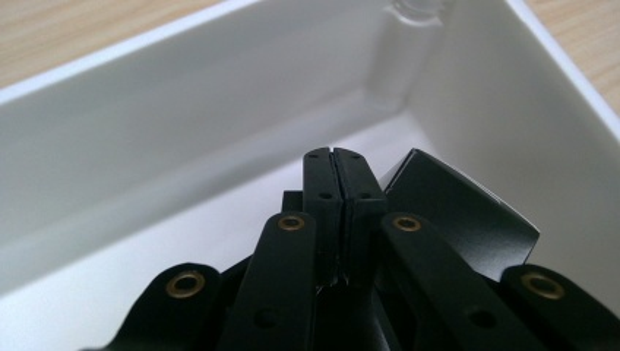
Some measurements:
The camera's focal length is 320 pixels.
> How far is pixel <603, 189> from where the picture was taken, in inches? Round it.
roughly 4 inches
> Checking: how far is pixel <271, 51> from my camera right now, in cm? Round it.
roughly 12 centimeters
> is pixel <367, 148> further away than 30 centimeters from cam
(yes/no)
no
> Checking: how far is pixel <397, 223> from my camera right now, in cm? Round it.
roughly 8 centimeters
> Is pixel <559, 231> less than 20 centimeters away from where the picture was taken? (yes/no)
yes
